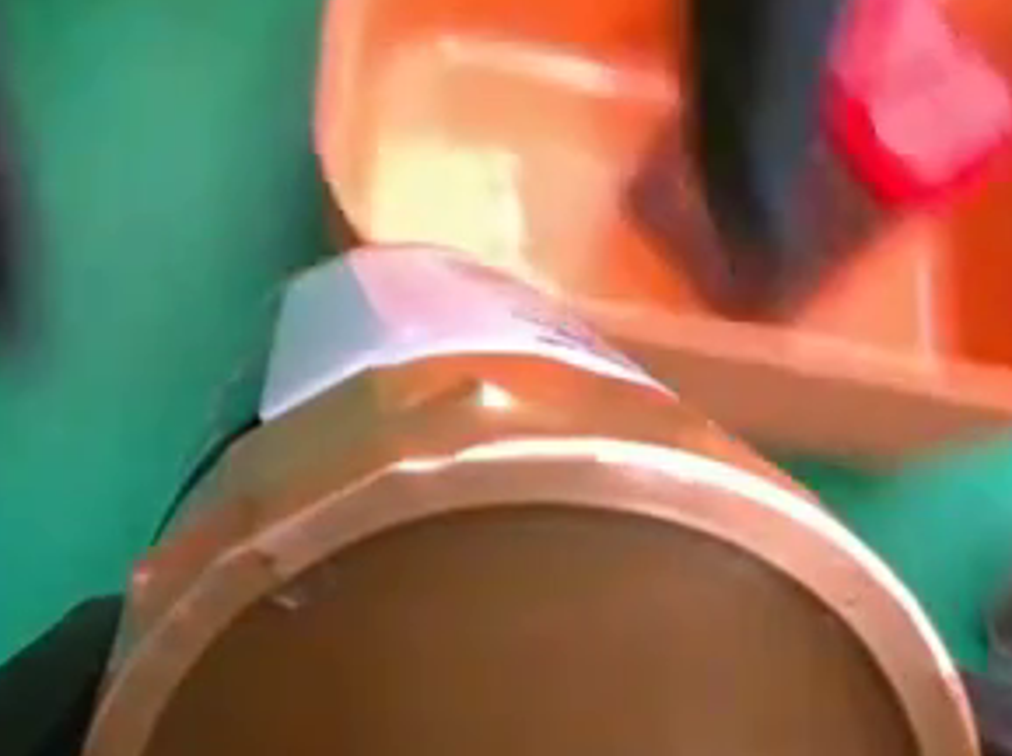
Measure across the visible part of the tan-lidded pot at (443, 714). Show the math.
Actual span ~ 5.4 cm
Edge pixels: (96, 714), (968, 714)
Span in pixels = 968 - 96 = 872 px
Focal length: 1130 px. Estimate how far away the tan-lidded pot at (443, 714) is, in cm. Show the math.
Depth = focal length * actual span / span in pixels = 1130 * 5.4 / 872 = 7.0 cm
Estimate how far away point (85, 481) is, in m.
0.288
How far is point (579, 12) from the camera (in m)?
0.334
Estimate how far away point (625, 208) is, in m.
0.337
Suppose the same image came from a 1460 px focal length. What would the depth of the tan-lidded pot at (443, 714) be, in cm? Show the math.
Depth = focal length * actual span / span in pixels = 1460 * 5.4 / 872 = 9.0 cm
